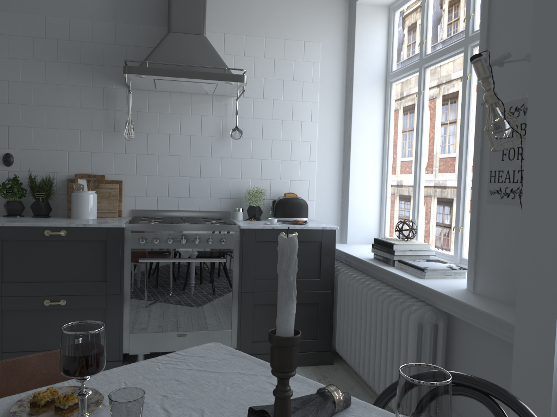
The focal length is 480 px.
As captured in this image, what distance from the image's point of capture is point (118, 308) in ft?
10.6

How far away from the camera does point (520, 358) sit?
1.68 metres

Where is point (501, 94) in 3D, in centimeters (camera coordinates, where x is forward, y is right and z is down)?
(220, 102, -52)

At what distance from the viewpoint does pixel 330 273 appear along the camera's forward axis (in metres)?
3.55

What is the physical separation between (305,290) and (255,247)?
491 millimetres

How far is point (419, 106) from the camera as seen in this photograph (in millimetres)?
3570

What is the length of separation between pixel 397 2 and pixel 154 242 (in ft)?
8.95

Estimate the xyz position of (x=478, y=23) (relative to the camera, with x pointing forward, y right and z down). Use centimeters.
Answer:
(295, 122, -114)

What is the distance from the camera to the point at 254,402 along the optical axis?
1.10 meters

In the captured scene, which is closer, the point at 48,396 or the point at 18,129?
the point at 48,396

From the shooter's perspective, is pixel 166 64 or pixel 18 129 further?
pixel 18 129

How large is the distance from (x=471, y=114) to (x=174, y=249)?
2.12 meters

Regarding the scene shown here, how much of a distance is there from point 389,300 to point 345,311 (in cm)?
67

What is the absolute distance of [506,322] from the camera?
1.90 meters

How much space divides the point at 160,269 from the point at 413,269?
1.67m

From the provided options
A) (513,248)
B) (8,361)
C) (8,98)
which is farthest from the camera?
(8,98)

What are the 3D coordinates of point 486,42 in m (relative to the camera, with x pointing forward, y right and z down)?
(2.30, 0.99, -0.79)

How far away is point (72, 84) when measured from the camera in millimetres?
3668

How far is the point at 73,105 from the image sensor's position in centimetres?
368

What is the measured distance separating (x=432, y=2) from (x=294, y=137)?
1.45 metres

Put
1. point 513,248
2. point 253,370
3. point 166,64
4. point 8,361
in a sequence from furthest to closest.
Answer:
point 166,64 → point 513,248 → point 8,361 → point 253,370

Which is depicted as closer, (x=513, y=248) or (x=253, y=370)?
(x=253, y=370)

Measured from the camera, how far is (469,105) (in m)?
2.99
